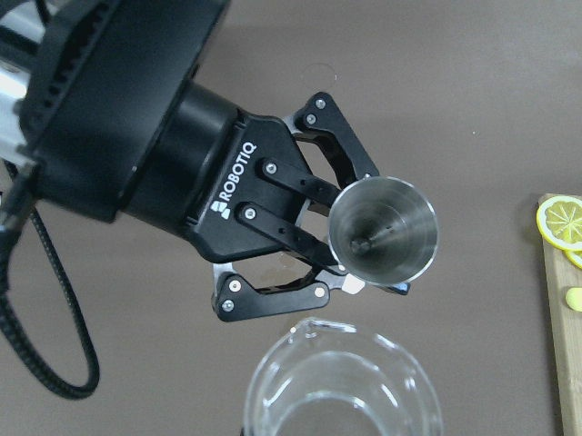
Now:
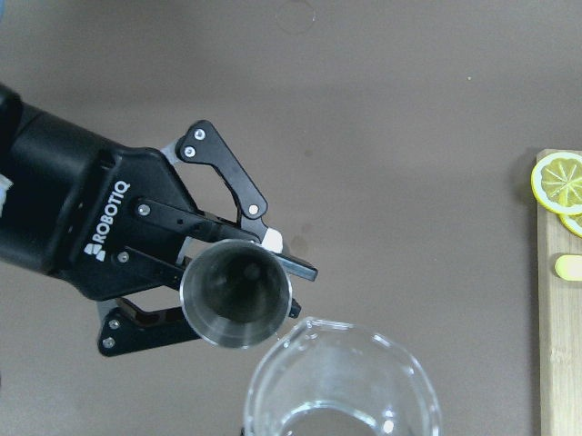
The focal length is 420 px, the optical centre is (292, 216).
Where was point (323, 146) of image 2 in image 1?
hidden
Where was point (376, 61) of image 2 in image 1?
[391, 116]
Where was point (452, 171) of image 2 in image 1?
[463, 211]
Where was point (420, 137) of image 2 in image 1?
[433, 181]
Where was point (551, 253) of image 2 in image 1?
[561, 286]
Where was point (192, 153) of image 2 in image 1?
moved
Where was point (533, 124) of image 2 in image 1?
[533, 173]
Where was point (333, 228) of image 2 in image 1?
hidden
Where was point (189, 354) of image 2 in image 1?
[212, 381]
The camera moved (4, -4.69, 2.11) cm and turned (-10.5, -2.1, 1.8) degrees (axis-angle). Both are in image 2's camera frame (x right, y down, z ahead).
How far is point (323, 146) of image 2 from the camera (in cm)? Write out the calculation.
Same point in image 1: hidden, so can't triangulate
Depth ≈ 41.7 cm
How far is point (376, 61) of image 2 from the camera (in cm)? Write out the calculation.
Same point in image 1: (391, 116)
Lens distortion: small
Corrected for the turn = (391, 116) rotated by (10.5, 2.1, -1.8) degrees = (410, 25)
Shift in y = 25 - 61 = -36 px
Pixels from centre = 25 - 216 = -191 px
Depth = (focal length * move down - pixels from centre * move ahead) / shift = (420 * (-4.69) - (-191) * 2.11) / (-36) = (-1969.8 - (-403.01)) / (-36) = -1566.79 / (-36) = 43.5 cm
